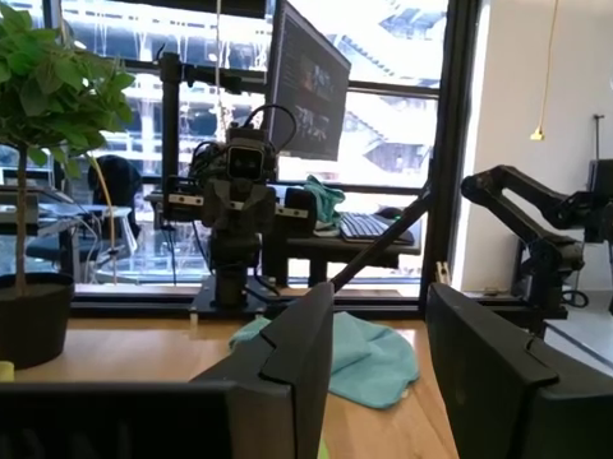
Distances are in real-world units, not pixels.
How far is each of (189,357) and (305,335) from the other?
0.561m

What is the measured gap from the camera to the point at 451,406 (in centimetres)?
8.6

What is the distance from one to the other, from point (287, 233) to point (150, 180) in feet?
9.520

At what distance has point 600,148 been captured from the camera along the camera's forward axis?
300.8 centimetres

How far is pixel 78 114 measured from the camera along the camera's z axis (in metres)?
0.510

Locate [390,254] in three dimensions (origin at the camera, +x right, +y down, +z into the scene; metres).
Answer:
(0.205, 0.060, 0.991)

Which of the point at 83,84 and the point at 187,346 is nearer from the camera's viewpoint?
the point at 83,84

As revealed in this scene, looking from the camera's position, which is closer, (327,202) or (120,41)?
(327,202)

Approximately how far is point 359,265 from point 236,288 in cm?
21.7

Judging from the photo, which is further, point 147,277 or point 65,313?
point 147,277

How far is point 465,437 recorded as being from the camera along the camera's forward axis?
0.080 metres

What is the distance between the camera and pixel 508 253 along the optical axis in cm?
334.2

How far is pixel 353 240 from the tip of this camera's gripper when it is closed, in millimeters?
957

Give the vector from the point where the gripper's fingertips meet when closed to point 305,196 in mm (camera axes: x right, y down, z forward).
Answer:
(-20, -63, 446)

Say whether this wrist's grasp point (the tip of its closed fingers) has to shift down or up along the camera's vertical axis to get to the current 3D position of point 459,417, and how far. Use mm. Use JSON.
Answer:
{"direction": "down", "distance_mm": 19}

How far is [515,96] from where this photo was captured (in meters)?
2.893

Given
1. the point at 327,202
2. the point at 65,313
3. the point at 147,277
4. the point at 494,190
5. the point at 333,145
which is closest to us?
the point at 65,313

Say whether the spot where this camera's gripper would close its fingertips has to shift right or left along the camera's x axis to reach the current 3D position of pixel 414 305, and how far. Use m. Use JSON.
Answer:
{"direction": "right", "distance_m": 0.186}

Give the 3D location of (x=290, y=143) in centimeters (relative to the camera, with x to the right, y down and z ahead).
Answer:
(-4.1, -23.8, 115.2)

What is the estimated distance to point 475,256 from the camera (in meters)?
3.326

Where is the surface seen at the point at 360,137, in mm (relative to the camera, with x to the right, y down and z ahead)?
(455, -766, 3401)

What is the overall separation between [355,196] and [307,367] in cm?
346.5

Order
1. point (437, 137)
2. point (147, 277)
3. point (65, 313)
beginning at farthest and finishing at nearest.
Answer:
1. point (147, 277)
2. point (437, 137)
3. point (65, 313)

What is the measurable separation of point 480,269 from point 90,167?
120.07 inches

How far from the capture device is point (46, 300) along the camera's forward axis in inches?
21.35

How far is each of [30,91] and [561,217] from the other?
801mm

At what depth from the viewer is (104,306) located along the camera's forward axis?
717mm
